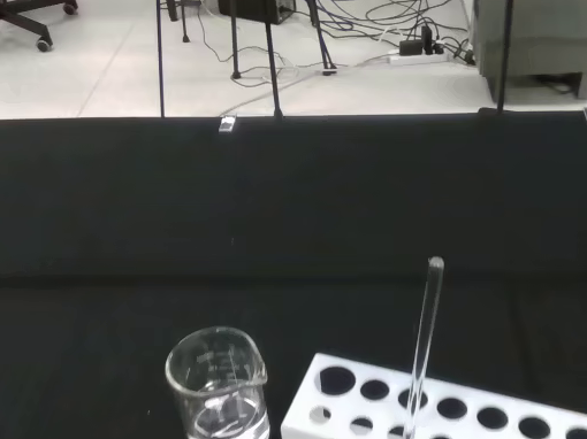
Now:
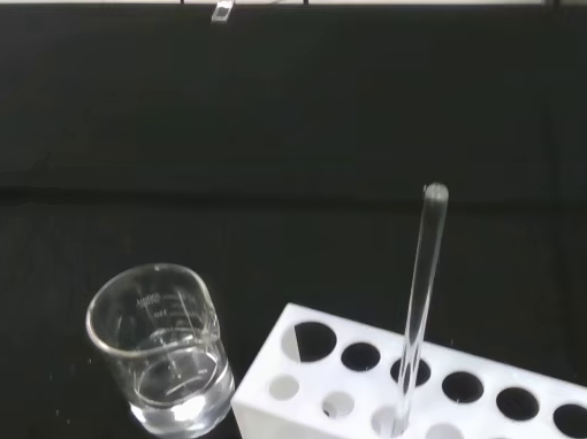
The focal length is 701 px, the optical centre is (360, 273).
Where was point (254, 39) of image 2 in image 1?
[257, 147]
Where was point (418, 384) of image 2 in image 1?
[421, 407]
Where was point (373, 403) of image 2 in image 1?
[387, 423]
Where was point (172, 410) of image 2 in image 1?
out of view
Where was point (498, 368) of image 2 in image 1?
[477, 393]
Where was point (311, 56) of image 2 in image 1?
[305, 161]
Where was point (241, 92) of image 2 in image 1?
[250, 191]
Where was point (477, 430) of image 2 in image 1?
[464, 438]
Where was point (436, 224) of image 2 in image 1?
[436, 285]
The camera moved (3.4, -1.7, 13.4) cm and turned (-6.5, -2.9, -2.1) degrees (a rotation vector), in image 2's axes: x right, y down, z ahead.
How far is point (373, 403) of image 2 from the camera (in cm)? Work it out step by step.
Match in image 1: (387, 423)
Lens distortion: small
Corrected for the turn = (387, 423) rotated by (6.5, 2.9, 2.1) degrees = (418, 343)
Disparity in y = 343 − 403 = -60 px
Pixels from centre = 343 − 273 = 70 px
Depth = (focal length × move down − pixels from centre × move ahead) / disparity = (701 × (-1.7) − 70 × 13.4) / (-60) = (-1191.7 − 938) / (-60) = -2129.7 / (-60) = 35.5 cm
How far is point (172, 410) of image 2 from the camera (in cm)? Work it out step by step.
Match in image 1: out of view, so can't triangulate
Depth ≈ 42.6 cm
